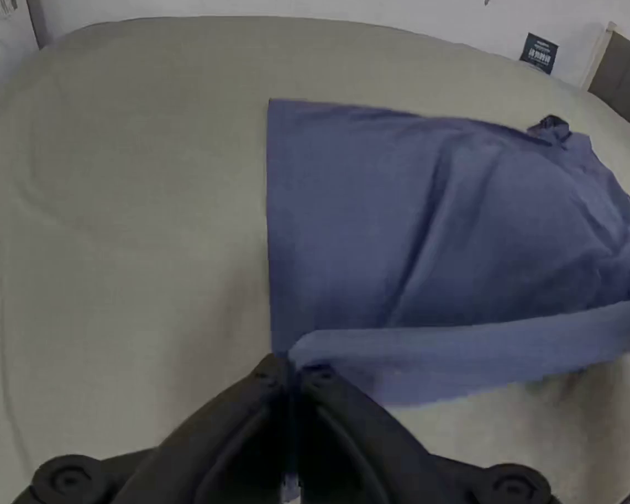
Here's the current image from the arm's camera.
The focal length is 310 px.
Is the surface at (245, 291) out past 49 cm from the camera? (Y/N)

N.

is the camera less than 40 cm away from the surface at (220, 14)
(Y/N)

N.

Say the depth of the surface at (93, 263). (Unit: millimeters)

223 mm.

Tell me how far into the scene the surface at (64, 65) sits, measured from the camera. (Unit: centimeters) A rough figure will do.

48 cm.

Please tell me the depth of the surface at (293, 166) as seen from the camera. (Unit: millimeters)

312 mm.

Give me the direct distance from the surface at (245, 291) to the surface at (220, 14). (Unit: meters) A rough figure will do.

0.98 m.

